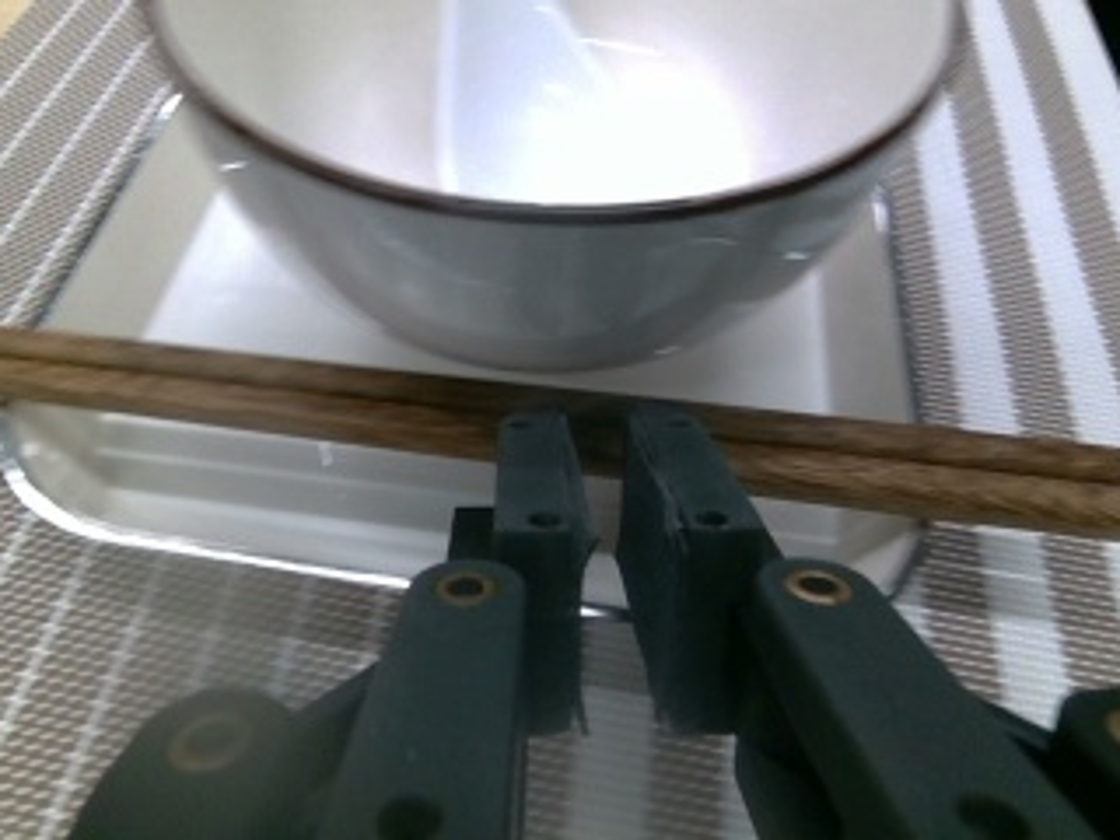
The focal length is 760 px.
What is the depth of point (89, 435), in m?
0.135
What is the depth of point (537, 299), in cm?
9.1
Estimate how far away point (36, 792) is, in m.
0.109
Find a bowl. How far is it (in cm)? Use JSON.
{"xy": [558, 176], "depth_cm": 13.7}
